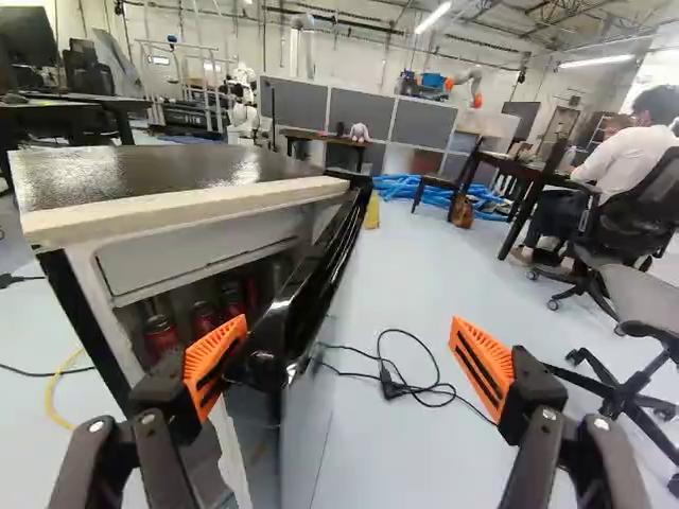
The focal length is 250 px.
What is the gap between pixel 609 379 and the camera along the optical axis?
106.4cm

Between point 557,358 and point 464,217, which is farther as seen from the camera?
point 464,217

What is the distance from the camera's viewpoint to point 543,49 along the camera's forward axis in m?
6.694

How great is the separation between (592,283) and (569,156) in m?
0.933

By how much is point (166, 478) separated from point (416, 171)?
13.344ft

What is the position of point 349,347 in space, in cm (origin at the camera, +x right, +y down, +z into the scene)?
(-0.2, 38.2, 116.6)

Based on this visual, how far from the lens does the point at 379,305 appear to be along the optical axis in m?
1.454

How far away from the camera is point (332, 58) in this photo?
22.065 ft

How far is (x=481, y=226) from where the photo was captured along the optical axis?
2.989 metres

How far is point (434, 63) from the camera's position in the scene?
697.8 cm

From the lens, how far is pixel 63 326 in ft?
3.361

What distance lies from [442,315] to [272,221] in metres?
1.246

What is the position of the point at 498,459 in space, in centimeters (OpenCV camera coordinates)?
(50.2, 66.3, 84.6)

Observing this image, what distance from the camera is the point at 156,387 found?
0.110 metres

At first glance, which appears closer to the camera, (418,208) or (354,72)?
(418,208)

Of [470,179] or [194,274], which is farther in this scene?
[470,179]

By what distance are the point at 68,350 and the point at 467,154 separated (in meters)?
4.329
